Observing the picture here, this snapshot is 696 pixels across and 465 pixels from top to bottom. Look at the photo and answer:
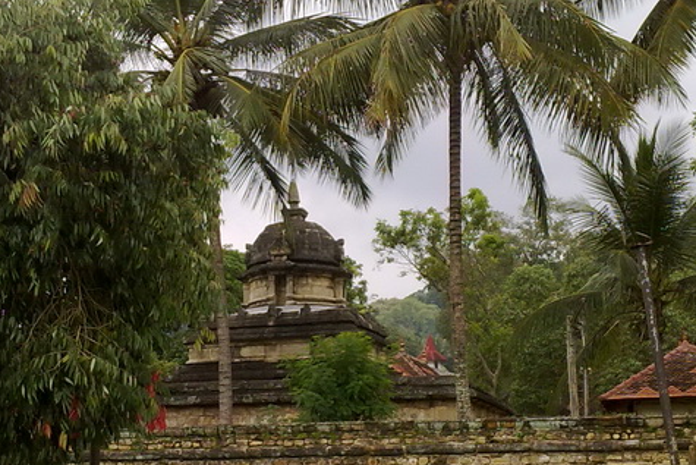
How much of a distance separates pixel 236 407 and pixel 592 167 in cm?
936

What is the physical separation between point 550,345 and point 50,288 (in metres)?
30.8

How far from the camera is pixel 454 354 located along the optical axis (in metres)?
16.8

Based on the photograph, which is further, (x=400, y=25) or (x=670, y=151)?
(x=670, y=151)

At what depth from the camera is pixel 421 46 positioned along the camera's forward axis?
609 inches

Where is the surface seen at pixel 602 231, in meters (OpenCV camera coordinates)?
(5.13, -0.03, 21.12)

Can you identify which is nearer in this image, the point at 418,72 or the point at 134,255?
the point at 134,255

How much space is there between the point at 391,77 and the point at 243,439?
5682 mm

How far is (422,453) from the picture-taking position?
14528mm

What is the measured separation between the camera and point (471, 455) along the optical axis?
47.3 ft

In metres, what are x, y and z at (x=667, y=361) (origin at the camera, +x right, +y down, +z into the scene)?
(6.11, 2.47, 20.04)

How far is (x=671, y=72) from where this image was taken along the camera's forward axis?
54.6 ft

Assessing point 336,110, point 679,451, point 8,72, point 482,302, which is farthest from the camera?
point 482,302

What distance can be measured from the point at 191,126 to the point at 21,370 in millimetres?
2412

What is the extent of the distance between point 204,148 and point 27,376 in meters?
2.44

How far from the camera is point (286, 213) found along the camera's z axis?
72.5 ft

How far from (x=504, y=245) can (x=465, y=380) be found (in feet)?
92.3

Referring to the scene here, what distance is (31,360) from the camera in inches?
307

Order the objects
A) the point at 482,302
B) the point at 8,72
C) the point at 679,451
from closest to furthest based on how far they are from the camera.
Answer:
the point at 8,72, the point at 679,451, the point at 482,302

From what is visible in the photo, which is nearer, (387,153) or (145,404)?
(145,404)

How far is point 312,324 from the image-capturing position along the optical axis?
84.7ft

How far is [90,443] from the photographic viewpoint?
8761mm

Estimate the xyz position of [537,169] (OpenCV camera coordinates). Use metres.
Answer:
(3.18, -1.06, 17.70)
